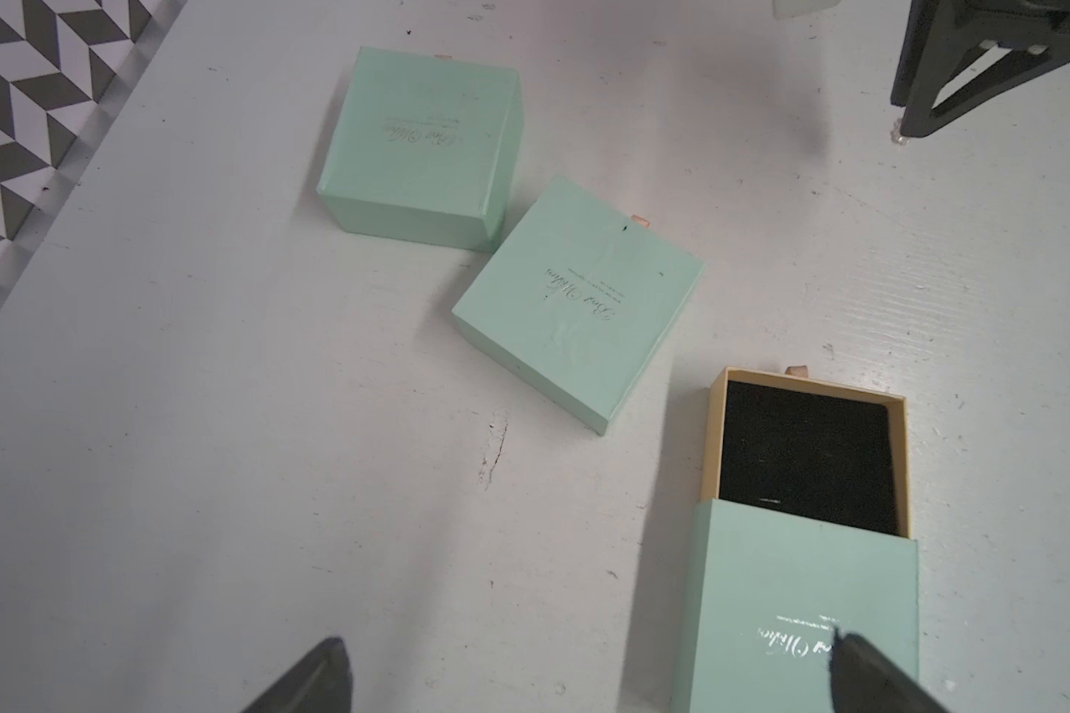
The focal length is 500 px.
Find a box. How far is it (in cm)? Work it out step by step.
Pixel: (419, 164)
Opposite edges: (407, 239), (436, 57)
Size in the image = √((436 − 407)² + (239 − 57)²) = 184 px
Physical size ≈ 9.4 cm
Depth = focal length × physical size / size in the image = 500 × 9.4 / 184 = 25.5 cm
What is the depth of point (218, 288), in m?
0.276
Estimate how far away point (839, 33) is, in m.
0.326
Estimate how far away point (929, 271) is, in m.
0.281
